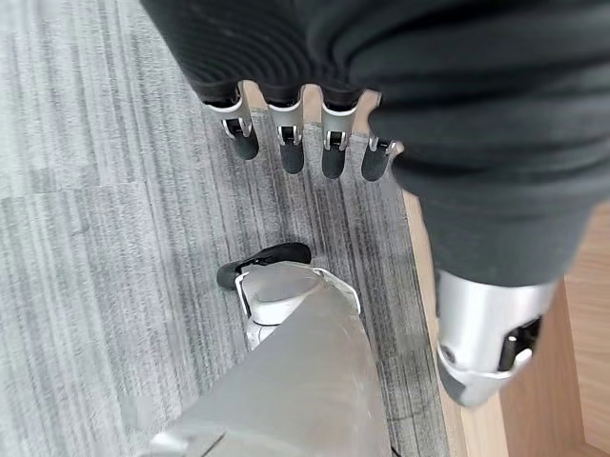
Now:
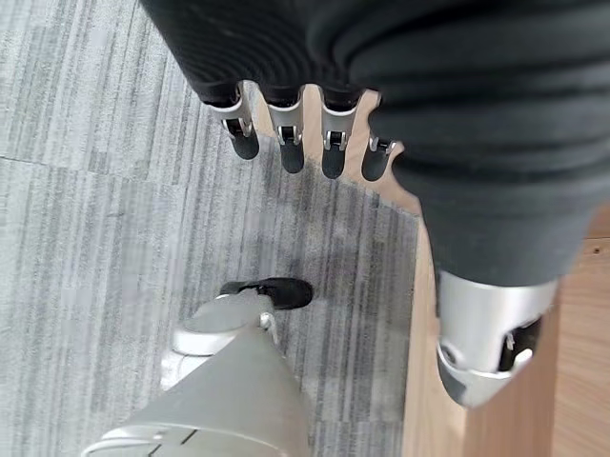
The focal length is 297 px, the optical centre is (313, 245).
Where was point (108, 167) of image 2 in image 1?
[54, 183]
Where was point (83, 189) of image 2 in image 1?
[36, 215]
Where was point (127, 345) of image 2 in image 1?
[140, 359]
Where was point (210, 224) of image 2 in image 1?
[183, 212]
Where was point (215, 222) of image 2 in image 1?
[188, 208]
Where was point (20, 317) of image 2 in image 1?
[19, 365]
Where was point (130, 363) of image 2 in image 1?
[149, 376]
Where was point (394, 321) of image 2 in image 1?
[400, 256]
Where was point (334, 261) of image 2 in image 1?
[323, 214]
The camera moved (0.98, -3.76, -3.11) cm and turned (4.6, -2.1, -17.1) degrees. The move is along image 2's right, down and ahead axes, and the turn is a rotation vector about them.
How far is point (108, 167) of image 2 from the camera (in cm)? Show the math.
Match in image 1: (54, 183)
Lens distortion: small
Without the rotation = (54, 183) rotated by (-4.6, 2.1, 17.1) degrees = (102, 141)
Disparity in y = 141 - 167 = -26 px
Pixels from centre = 141 - 245 = -104 px
Depth = (focal length * move down - pixels from centre * move ahead) / disparity = (297 * (-3.76) - (-104) * (-3.11)) / (-26) = (-1116.72 - 323.44) / (-26) = -1440.16 / (-26) = 55.4 cm
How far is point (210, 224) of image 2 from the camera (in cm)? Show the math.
Match in image 1: (183, 212)
Lens distortion: small
Without the rotation = (183, 212) rotated by (-4.6, 2.1, 17.1) degrees = (208, 202)
Disparity in y = 202 - 224 = -22 px
Pixels from centre = 202 - 245 = -43 px
Depth = (focal length * move down - pixels from centre * move ahead) / disparity = (297 * (-3.76) - (-43) * (-3.11)) / (-22) = (-1116.72 - 133.73) / (-22) = -1250.45 / (-22) = 56.8 cm
